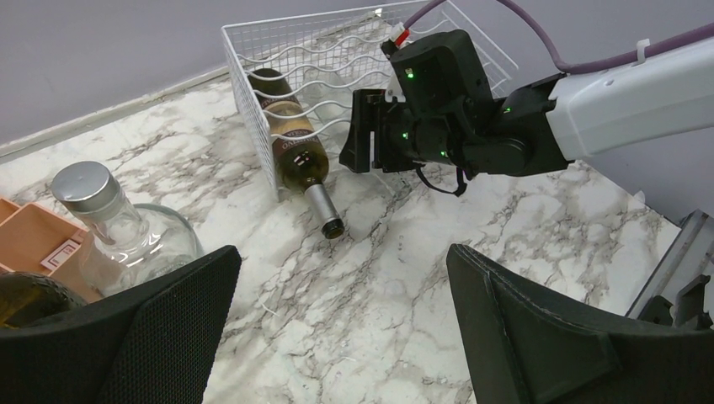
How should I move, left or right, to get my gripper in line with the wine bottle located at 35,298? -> Left
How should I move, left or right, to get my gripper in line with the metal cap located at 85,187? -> Left
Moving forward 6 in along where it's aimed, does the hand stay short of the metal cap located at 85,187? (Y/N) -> N
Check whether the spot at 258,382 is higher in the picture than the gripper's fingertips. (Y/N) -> N
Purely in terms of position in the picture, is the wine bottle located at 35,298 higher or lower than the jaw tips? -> Lower
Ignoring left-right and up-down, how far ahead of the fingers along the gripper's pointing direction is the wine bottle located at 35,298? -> 1.8 cm
